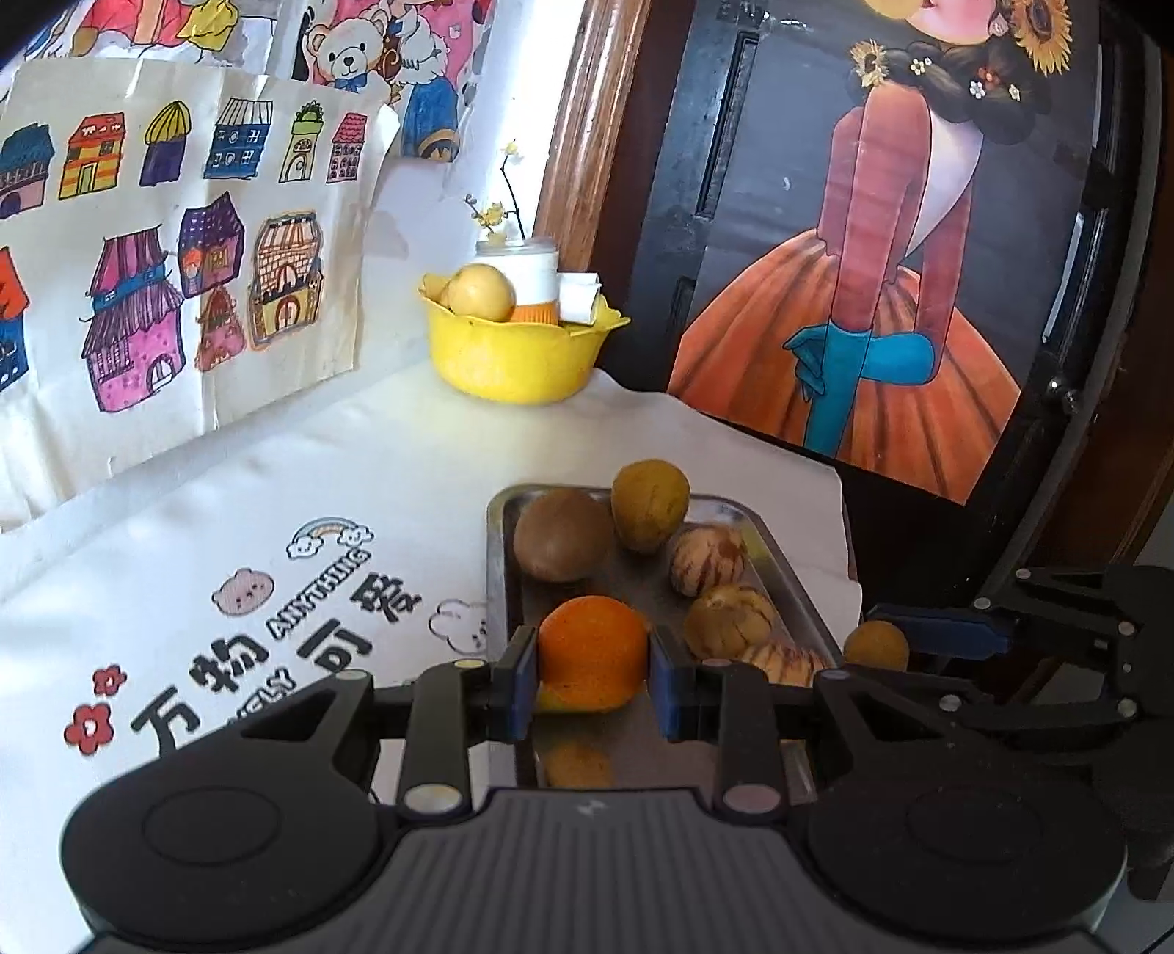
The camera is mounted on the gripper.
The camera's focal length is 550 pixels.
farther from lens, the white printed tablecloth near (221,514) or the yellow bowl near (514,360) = yellow bowl
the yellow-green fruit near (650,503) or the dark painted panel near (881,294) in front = yellow-green fruit
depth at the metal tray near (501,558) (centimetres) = 32.0
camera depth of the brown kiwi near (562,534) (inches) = 12.3
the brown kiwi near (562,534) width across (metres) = 0.061
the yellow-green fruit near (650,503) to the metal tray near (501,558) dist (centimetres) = 10.2
